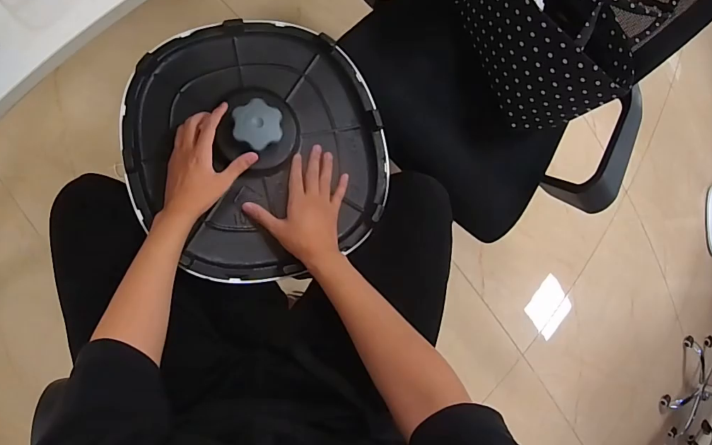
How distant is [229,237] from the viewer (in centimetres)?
58.6

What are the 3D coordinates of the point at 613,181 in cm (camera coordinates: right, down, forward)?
(46.6, -6.1, 67.5)

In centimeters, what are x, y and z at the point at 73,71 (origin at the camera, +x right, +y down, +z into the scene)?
(-76.8, -41.7, 96.3)

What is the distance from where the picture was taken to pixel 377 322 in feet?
1.552

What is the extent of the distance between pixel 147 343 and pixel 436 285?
0.430m

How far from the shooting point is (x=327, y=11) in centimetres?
116.9

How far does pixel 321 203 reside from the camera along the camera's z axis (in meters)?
0.619

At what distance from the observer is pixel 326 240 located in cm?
59.0

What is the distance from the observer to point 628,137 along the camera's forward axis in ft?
2.289

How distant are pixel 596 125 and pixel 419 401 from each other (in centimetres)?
161.3

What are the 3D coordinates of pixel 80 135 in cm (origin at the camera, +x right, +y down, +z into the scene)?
(-72.4, -22.8, 96.7)

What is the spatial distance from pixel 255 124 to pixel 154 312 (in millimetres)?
306

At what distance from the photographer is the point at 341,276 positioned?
21.39 inches

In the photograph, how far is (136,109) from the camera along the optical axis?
546 mm

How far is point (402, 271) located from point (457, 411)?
312mm

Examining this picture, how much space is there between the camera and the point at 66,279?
19.96 inches
